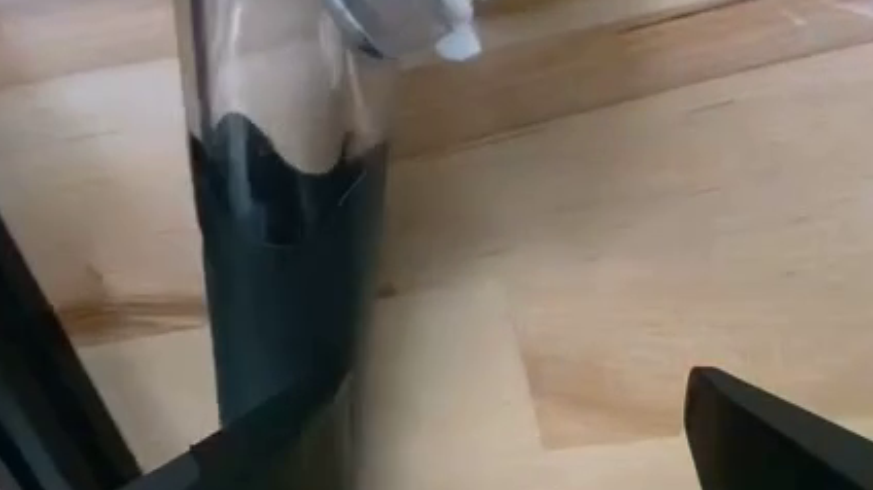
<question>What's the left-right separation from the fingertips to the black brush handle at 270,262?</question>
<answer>left by 42 mm</answer>
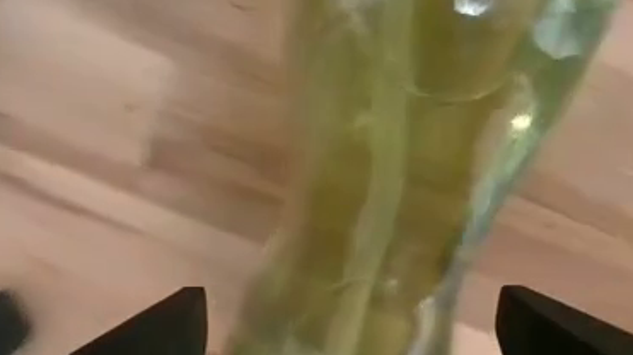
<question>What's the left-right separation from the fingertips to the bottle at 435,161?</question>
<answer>right by 24 mm</answer>
